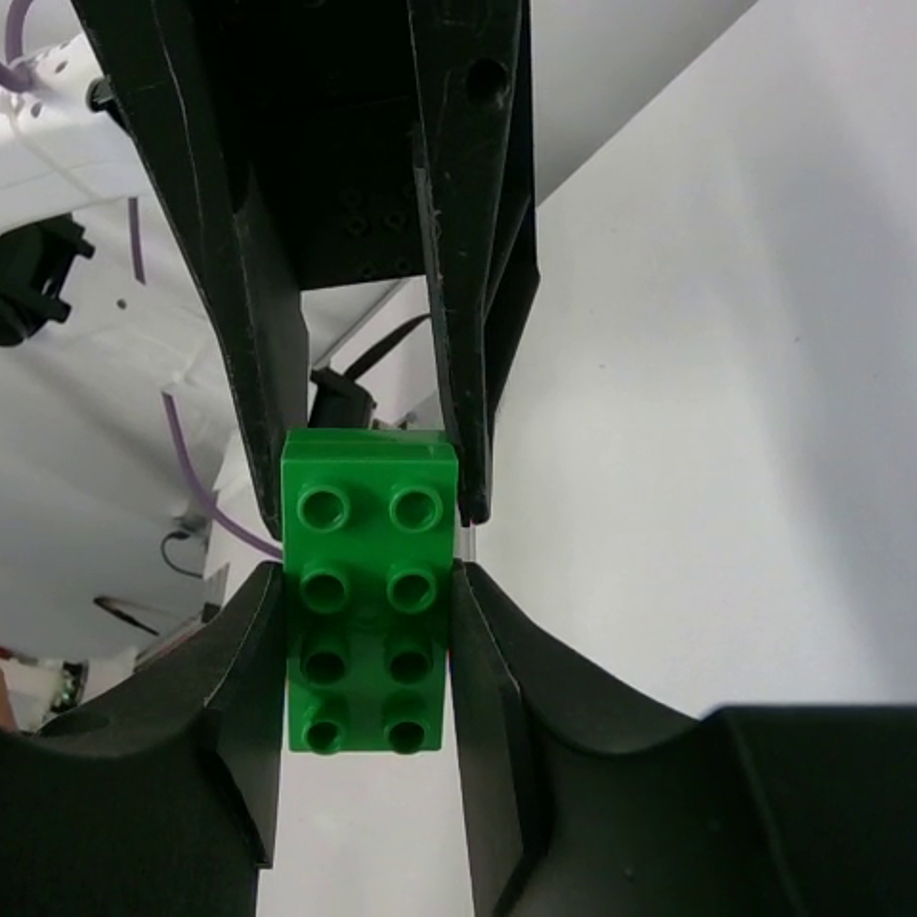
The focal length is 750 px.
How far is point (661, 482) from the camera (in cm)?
47.0
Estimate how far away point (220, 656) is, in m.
0.095
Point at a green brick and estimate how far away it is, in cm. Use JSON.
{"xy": [367, 495], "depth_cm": 13.2}
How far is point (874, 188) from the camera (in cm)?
41.7
